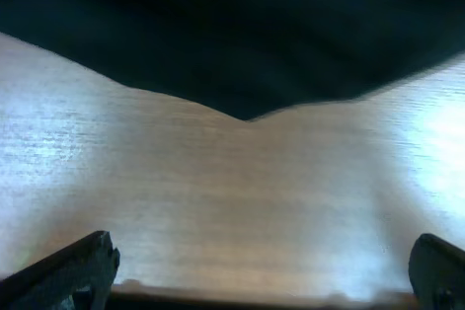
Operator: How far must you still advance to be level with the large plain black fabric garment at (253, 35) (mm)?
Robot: 127 millimetres
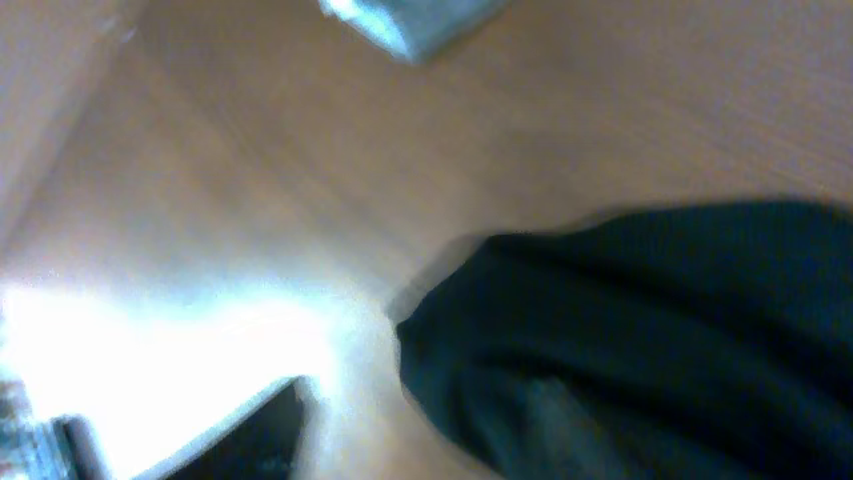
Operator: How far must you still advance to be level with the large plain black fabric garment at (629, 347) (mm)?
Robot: 94 millimetres
